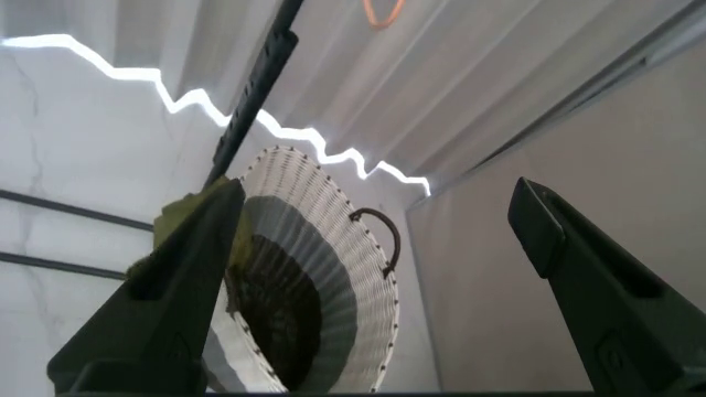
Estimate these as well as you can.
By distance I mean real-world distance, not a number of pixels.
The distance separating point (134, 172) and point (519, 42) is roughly 1.247 m.
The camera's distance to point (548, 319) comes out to 1.000 m.
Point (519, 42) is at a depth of 1.133 m.
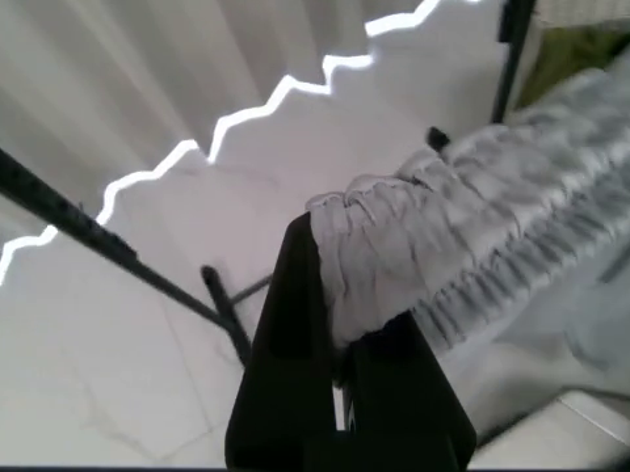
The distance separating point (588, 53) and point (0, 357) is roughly 1.538 m.
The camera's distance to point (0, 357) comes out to 1.170 m.
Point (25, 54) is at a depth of 0.921 m.
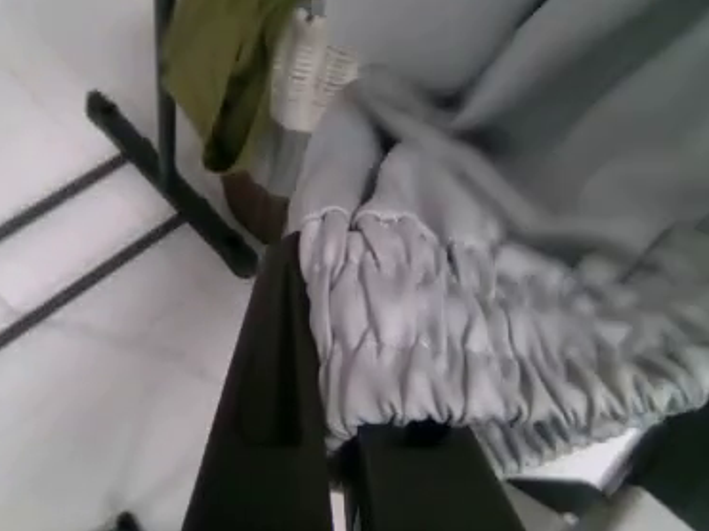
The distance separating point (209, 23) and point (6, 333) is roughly 0.544 m.
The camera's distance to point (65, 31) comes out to 1.061 m.
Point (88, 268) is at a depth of 0.878 m.
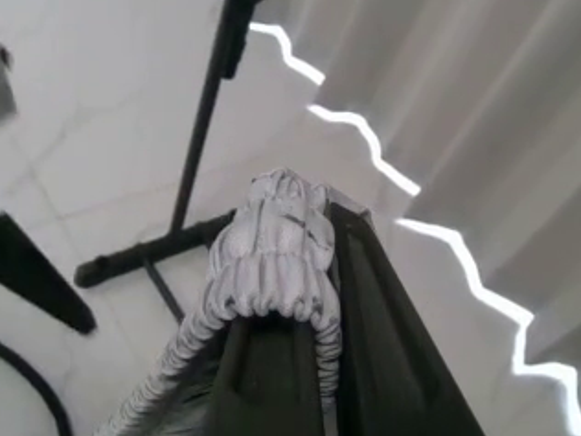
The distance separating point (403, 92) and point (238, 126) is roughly 0.417 m.
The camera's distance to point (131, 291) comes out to 1.139 m.
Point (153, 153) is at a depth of 1.378 m.
